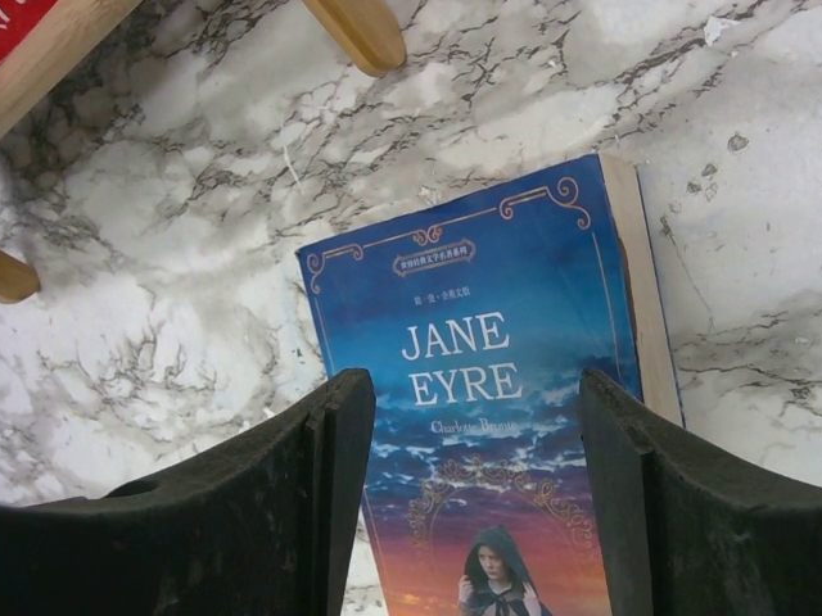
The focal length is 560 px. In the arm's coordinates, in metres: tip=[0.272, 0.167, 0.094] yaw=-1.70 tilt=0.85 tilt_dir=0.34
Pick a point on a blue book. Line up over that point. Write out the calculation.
Blue book: pixel (484, 295)
Where the gripper would land: (545, 347)
Gap right in the picture ≈ -0.023 m
Gap up in the picture ≈ 0.017 m
Picture right, in the arm's axes = (cos(yaw), sin(yaw)) = (cos(-1.70), sin(-1.70)) = (-0.129, -0.992)
Picture up, in the arm's axes = (-sin(yaw), cos(yaw)) = (0.992, -0.129)
Move = gap right × picture right + gap up × picture up = -0.023 × (-0.129, -0.992) + 0.017 × (0.992, -0.129) = (0.020, 0.021) m
Target = tip + move = (0.272, 0.167) + (0.020, 0.021) = (0.292, 0.188) m
Length of the move = √(0.020² + 0.021²) = 0.029 m
Lined up before moving (within 0.02 m)? 0.029 ≥ 0.02, so no
